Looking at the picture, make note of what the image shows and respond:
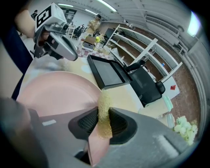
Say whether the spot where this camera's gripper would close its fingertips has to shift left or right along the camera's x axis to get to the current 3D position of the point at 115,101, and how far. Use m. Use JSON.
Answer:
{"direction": "right", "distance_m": 0.058}

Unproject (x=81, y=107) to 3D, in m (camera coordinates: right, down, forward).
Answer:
(-0.063, 0.070, 0.124)

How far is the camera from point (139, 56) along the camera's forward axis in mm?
1246

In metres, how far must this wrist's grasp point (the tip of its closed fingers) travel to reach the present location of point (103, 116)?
0.025

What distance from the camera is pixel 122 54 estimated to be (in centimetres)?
214.2

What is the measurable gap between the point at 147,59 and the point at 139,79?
4.557ft

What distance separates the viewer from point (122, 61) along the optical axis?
176.9 cm

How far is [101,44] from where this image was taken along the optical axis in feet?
10.004

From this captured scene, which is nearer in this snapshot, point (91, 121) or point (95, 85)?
point (91, 121)

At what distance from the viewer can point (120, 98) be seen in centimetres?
23.8

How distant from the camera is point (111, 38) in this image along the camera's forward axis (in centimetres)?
216.1

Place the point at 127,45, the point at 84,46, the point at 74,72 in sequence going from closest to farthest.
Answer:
the point at 74,72 < the point at 84,46 < the point at 127,45

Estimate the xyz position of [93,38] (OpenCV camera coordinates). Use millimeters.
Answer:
(-172, -739, 648)

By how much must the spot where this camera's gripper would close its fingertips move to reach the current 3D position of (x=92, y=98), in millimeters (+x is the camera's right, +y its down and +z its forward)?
(-28, -2, 47)

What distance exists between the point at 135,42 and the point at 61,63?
2881mm

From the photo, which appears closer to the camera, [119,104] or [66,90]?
[66,90]

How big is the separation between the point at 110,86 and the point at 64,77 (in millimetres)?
166

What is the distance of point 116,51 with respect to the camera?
213.4cm

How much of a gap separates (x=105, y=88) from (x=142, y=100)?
136.4 centimetres

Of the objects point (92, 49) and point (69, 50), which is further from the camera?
point (92, 49)

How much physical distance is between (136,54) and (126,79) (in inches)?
89.18

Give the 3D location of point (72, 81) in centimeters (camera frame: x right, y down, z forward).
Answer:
(-10.0, -0.4, 14.2)

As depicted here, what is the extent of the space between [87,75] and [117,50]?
2.511m

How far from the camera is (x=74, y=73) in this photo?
0.454 feet

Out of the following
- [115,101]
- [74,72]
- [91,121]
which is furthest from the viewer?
[115,101]

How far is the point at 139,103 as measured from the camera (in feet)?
0.999

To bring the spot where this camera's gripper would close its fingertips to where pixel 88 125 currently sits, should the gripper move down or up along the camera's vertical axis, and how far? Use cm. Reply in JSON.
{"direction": "down", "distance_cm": 1.8}
